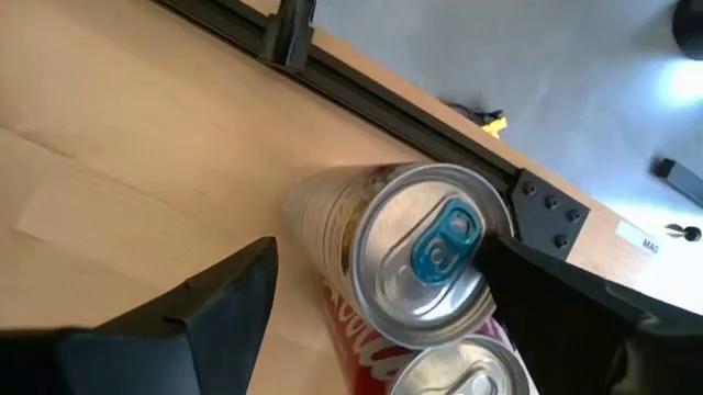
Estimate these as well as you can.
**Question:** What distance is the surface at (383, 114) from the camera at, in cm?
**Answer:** Approx. 22 centimetres.

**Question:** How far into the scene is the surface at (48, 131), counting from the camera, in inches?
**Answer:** Approx. 8 inches.

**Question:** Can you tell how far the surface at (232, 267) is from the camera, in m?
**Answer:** Approx. 0.08 metres.

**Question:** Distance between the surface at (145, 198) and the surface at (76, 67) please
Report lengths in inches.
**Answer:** Approx. 3 inches.

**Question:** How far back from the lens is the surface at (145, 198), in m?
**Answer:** Approx. 0.21 metres.

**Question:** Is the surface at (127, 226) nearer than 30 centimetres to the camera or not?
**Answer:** Yes.

